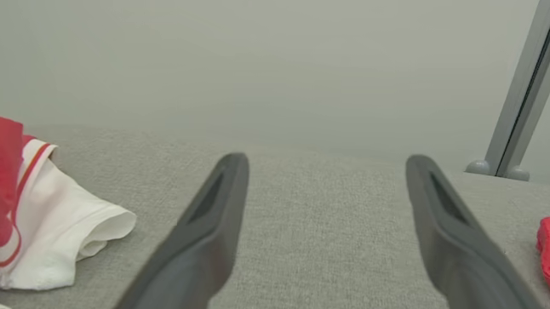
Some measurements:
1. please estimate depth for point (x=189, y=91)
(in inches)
27.8 inches
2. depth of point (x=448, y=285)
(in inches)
3.0 inches
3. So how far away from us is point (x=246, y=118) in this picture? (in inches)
28.1 inches
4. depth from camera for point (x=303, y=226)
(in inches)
11.9 inches
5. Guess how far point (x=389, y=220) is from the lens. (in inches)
12.3 inches
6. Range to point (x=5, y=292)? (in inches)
9.7 inches
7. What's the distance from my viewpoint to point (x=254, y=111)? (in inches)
27.7 inches
